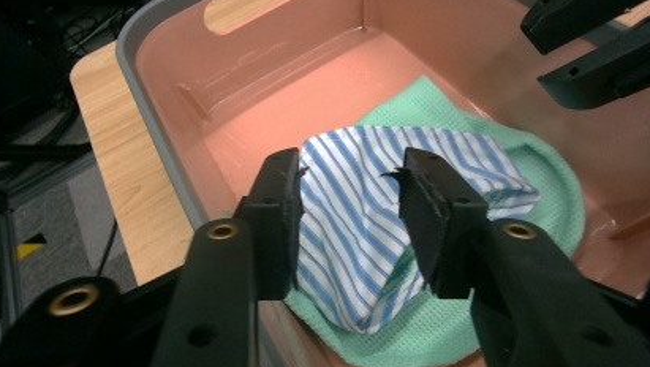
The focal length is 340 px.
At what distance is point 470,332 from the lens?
0.173 metres

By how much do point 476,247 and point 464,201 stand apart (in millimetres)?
10

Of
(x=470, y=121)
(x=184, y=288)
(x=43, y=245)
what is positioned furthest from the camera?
(x=43, y=245)

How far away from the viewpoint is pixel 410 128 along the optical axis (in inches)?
8.16

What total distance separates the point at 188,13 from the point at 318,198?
14.6 cm

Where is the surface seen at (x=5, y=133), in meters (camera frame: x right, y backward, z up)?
(-1.136, -1.221, 0.177)

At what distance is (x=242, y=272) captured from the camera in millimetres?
62

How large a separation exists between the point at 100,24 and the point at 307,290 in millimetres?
1819

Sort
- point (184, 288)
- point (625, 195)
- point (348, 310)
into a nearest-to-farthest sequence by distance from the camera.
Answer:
point (184, 288)
point (348, 310)
point (625, 195)

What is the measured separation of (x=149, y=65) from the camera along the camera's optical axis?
21.0 cm

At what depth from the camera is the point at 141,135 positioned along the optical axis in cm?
28.0

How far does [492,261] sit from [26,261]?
1.378 meters

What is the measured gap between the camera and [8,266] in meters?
1.025

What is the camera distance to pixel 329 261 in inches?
6.94

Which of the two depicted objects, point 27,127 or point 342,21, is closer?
point 342,21

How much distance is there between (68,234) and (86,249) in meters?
0.092

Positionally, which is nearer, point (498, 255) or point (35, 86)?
point (498, 255)

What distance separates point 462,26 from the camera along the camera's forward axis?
0.218 metres

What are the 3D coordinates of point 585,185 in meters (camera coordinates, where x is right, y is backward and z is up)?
(0.152, -0.197, -0.001)

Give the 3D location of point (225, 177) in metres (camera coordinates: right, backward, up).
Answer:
(-0.070, -0.244, 0.004)

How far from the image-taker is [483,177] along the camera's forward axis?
0.605ft

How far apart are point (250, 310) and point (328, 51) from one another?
0.264 metres

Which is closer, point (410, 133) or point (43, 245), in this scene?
point (410, 133)
